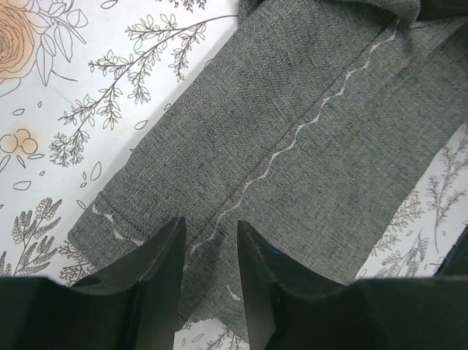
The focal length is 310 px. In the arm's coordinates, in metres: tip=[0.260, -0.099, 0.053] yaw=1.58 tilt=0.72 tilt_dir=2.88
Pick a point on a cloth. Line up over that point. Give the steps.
Cloth: at (308, 129)
Spot straight below the gripper: (201, 213)
Gap right in the picture ≈ 0.065 m
Gap up in the picture ≈ 0.047 m
Picture right, in the arm's axes = (cos(yaw), sin(yaw)) = (cos(1.58), sin(1.58)) = (-0.009, 1.000)
Picture up, in the arm's axes = (-sin(yaw), cos(yaw)) = (-1.000, -0.009)
Move = gap right × picture right + gap up × picture up = 0.065 × (-0.009, 1.000) + 0.047 × (-1.000, -0.009) = (-0.048, 0.065) m
New position = tip + move = (0.260, -0.099) + (-0.048, 0.065) = (0.212, -0.034) m
Length of the move = √((-0.048)² + 0.065²) = 0.081 m
Lined up to begin with (within 0.02 m)? 0.081 ≥ 0.02, so no
